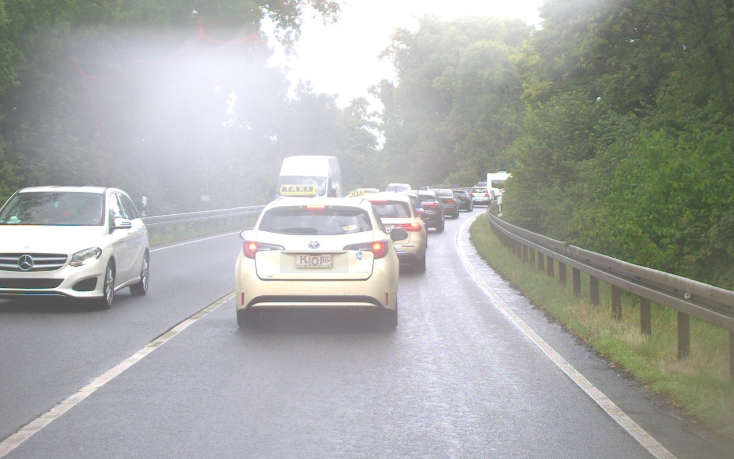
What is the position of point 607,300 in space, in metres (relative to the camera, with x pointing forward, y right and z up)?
(19.41, 3.04, -0.89)

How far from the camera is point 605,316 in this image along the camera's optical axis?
59.5 feet

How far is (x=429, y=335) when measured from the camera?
16.1 metres

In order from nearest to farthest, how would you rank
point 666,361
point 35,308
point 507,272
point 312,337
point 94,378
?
1. point 94,378
2. point 666,361
3. point 312,337
4. point 35,308
5. point 507,272

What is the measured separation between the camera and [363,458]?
886 cm

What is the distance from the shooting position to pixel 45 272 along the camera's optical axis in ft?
64.3

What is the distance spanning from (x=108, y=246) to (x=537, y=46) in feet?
111

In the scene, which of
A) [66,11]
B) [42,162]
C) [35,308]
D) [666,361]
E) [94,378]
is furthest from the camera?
[42,162]

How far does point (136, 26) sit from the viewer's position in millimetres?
49478

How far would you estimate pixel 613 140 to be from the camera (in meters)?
35.1

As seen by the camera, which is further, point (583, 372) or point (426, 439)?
point (583, 372)

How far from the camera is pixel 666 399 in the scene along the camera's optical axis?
11151mm

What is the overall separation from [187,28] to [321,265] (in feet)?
149

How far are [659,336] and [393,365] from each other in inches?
131

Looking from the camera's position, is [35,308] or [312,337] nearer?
[312,337]

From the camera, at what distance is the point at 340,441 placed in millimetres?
9362

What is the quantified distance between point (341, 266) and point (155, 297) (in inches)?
257

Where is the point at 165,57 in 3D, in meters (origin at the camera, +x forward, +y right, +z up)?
(53.96, -7.08, 6.01)

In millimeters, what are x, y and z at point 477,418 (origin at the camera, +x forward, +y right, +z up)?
(10314, 737, -1260)

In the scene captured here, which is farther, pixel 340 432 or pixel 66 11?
pixel 66 11

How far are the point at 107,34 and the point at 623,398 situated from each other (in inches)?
1473

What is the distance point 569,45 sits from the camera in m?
45.2

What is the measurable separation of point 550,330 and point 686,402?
581 centimetres
